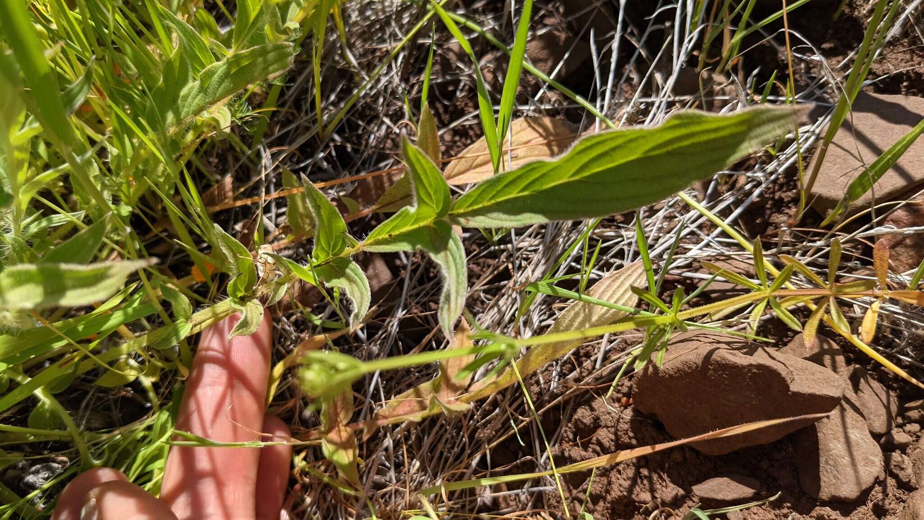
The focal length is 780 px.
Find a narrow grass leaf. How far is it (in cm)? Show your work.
Pixel: (614, 455)
Endpoints: (423, 494), (825, 414)
Apparent size = √((825 − 423)² + (494 − 414)²) = 410 px
Real size ≈ 13.0 cm
Distance from the camera = focal length × real size ÷ apparent size = 780 × 13.0 ÷ 410 = 24.7 cm
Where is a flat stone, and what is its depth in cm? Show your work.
Pixel: (733, 390)
Endpoints: (635, 386), (842, 393)
Apparent size = √((842 − 635)² + (393 − 386)²) = 207 px
Real size ≈ 6.5 cm
Distance from the camera = focal length × real size ÷ apparent size = 780 × 6.5 ÷ 207 = 24.5 cm
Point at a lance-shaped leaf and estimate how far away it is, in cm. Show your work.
Pixel: (622, 168)
Endpoints: (450, 217), (796, 115)
Apparent size = √((796 − 450)² + (217 − 115)²) = 361 px
Real size ≈ 7.9 cm
Distance from the camera = focal length × real size ÷ apparent size = 780 × 7.9 ÷ 361 = 17.1 cm
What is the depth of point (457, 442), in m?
0.282
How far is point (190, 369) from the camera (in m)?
0.285
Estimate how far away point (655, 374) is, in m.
0.252
